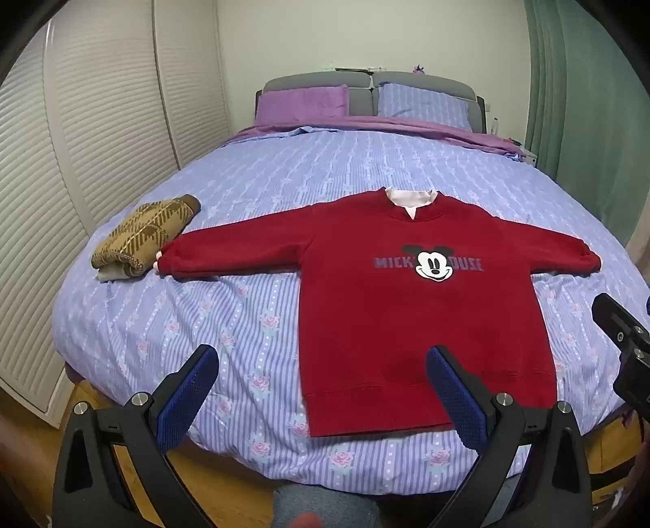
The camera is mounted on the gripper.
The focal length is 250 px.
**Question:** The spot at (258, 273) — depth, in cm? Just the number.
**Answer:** 37.3

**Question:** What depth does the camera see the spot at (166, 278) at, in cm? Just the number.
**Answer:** 37.8

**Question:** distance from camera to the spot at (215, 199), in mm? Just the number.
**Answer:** 570

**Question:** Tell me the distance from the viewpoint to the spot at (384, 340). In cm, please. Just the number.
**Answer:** 27.3

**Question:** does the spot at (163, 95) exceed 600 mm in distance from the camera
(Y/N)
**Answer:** Y

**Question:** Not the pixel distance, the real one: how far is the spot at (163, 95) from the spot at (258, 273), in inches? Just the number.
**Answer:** 70.4

